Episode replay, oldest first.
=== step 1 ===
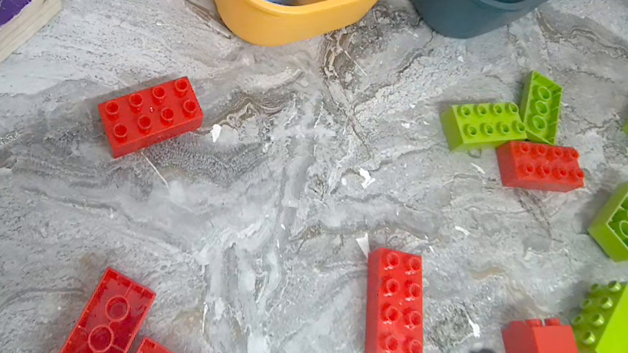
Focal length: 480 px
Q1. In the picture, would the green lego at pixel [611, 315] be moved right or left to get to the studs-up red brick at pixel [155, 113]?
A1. Left

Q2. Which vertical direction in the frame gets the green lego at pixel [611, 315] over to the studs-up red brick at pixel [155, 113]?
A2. Up

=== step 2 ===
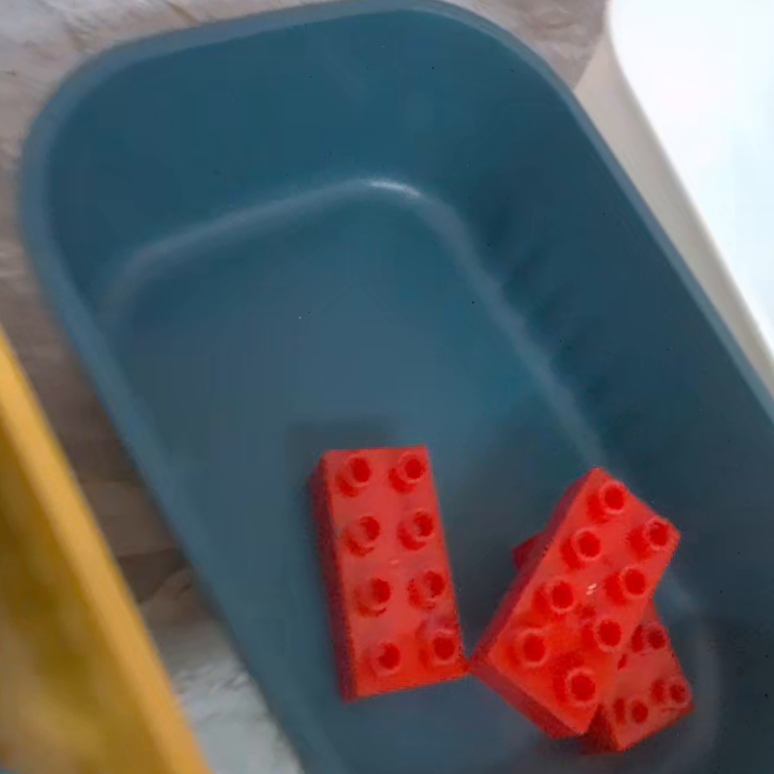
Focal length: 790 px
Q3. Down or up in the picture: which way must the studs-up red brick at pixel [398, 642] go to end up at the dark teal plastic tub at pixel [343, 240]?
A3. Up

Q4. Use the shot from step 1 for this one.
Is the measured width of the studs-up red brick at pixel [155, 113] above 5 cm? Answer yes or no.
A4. No

